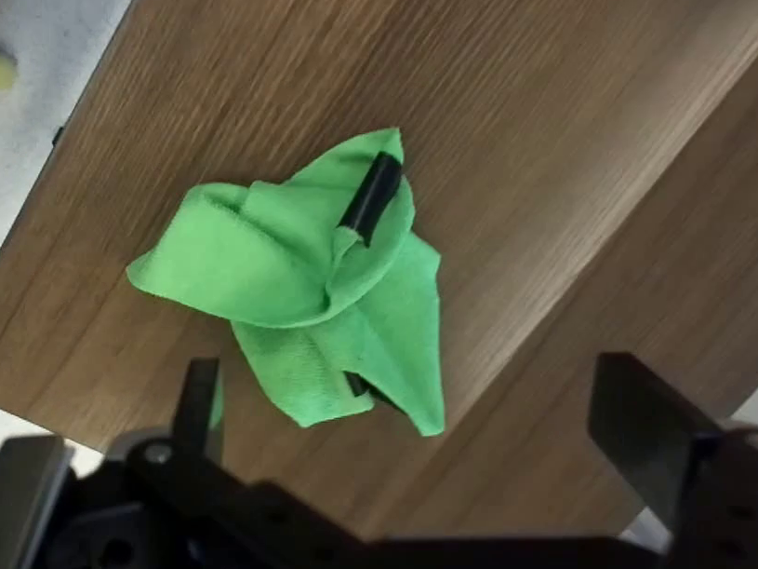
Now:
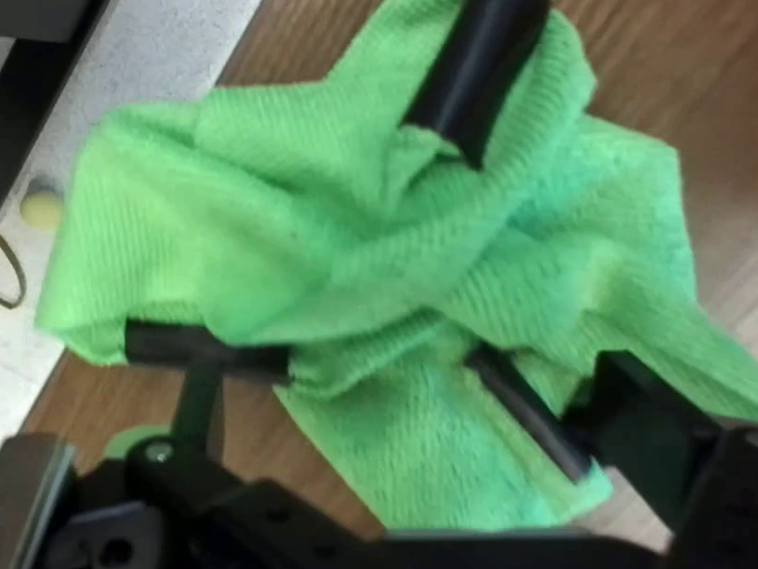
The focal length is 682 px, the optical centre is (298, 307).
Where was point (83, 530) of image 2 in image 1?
on the gripper
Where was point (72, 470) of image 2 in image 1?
on the gripper
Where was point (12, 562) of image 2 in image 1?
on the gripper
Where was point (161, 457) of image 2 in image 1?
on the gripper
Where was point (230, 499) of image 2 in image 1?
on the gripper
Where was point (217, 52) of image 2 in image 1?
out of view
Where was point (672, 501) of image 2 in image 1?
on the gripper
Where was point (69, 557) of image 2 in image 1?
on the gripper
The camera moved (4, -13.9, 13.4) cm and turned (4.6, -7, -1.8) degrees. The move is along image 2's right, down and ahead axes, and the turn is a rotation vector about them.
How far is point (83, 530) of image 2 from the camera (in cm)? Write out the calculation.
Match in image 1: it moves with the camera, so can't triangulate
Depth by eye ≈ 10.7 cm
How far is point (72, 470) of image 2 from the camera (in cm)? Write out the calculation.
Match in image 1: it moves with the camera, so can't triangulate
Depth by eye ≈ 11.0 cm
